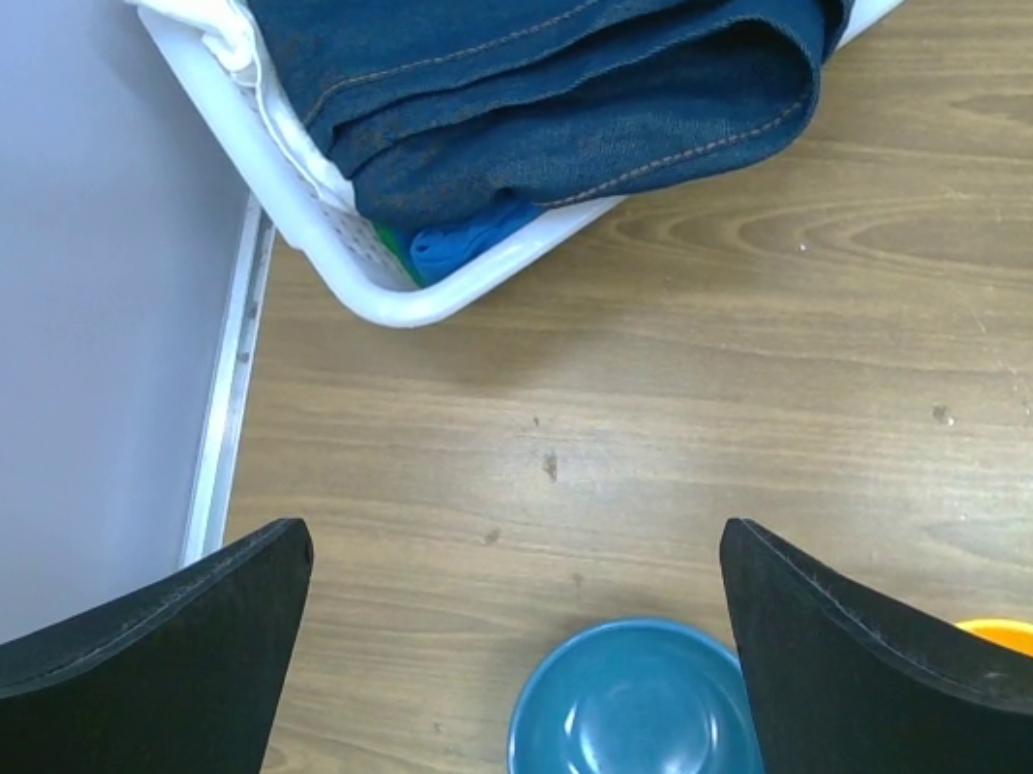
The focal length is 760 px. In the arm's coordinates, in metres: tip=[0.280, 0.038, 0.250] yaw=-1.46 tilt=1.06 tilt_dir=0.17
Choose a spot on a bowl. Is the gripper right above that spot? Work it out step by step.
Bowl: at (1018, 631)
Where the gripper would land: (587, 561)
Offset right in the picture ≈ 0.175 m
Offset up in the picture ≈ -0.031 m
Picture right, in the arm's axes = (cos(yaw), sin(yaw)) = (cos(-1.46), sin(-1.46)) = (0.111, -0.994)
Picture up, in the arm's axes = (-sin(yaw), cos(yaw)) = (0.994, 0.111)
Move = offset right × picture right + offset up × picture up = 0.175 × (0.111, -0.994) + (-0.031) × (0.994, 0.111) = (-0.011, -0.177) m
Target = tip + move = (0.280, 0.038) + (-0.011, -0.177) = (0.269, -0.139) m
Distance to move = √((-0.011)² + (-0.177)²) = 0.177 m
Lined up (within 0.02 m)? 0.177 ≥ 0.02, so no
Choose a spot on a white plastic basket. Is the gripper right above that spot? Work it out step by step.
White plastic basket: at (356, 266)
Where the gripper would land: (587, 561)
Offset right in the picture ≈ -0.086 m
Offset up in the picture ≈ 0.116 m
Picture right, in the arm's axes = (cos(yaw), sin(yaw)) = (cos(-1.46), sin(-1.46)) = (0.111, -0.994)
Picture up, in the arm's axes = (-sin(yaw), cos(yaw)) = (0.994, 0.111)
Move = offset right × picture right + offset up × picture up = -0.086 × (0.111, -0.994) + 0.116 × (0.994, 0.111) = (0.106, 0.098) m
Target = tip + move = (0.280, 0.038) + (0.106, 0.098) = (0.386, 0.136) m
Distance to move = √(0.106² + 0.098²) = 0.144 m
Lined up (within 0.02 m)? 0.144 ≥ 0.02, so no
